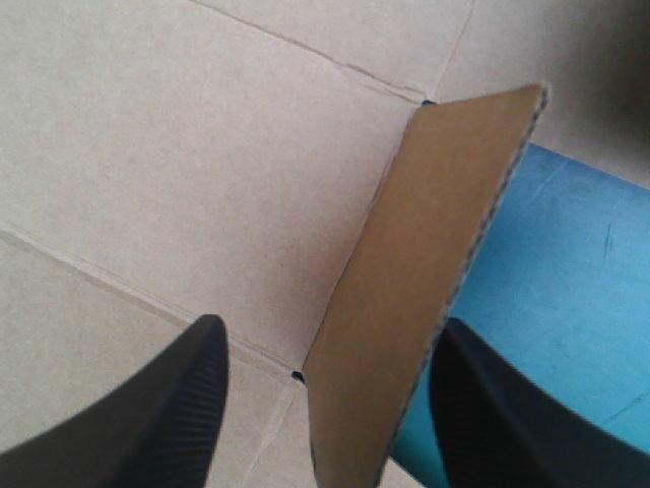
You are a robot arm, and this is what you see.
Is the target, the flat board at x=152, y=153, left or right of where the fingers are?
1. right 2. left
2.

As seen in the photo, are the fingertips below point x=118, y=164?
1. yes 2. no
1.

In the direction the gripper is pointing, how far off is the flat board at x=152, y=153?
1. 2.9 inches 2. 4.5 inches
1.

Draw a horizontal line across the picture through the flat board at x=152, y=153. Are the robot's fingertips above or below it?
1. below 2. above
1.

